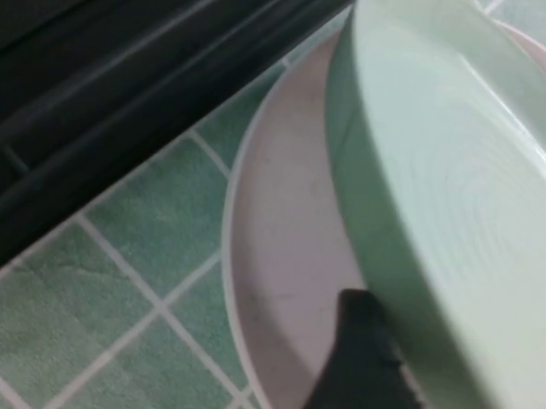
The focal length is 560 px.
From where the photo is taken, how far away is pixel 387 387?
2.96 inches

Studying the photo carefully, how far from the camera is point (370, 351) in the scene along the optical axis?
8.6 cm

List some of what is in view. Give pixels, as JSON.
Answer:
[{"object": "pink-white plate", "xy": [289, 226]}, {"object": "mint plate", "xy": [464, 198]}]

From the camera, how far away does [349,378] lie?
7.8 centimetres

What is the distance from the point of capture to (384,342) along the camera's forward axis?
90mm
